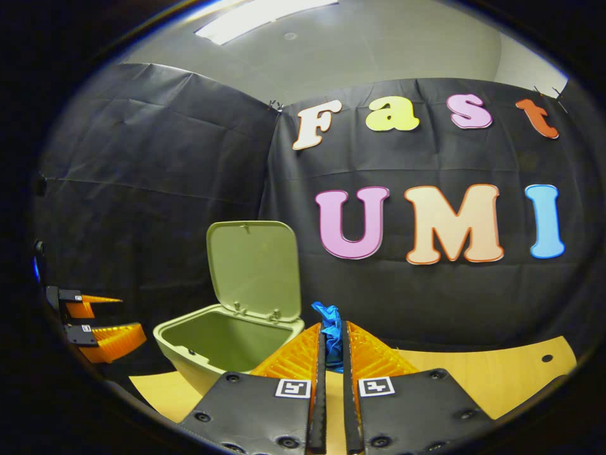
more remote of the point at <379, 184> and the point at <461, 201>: The point at <379, 184>
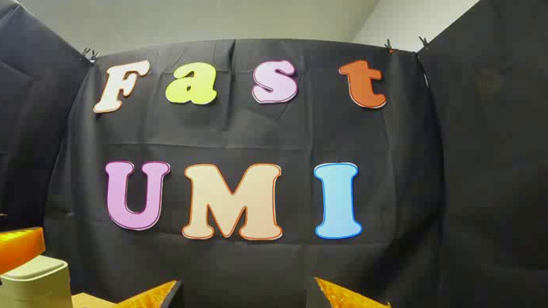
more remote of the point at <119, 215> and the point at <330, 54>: The point at <330, 54>
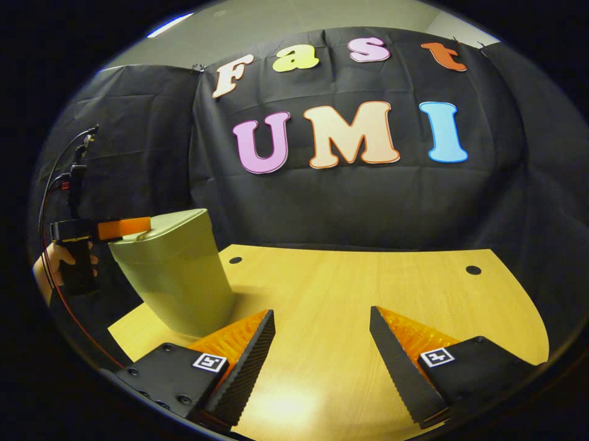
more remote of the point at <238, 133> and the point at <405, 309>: The point at <238, 133>
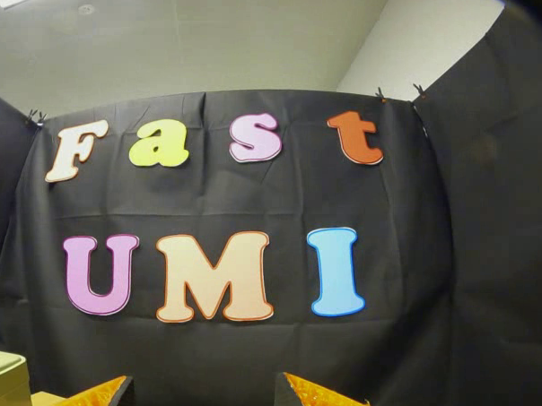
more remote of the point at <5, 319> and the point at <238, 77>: The point at <238, 77>
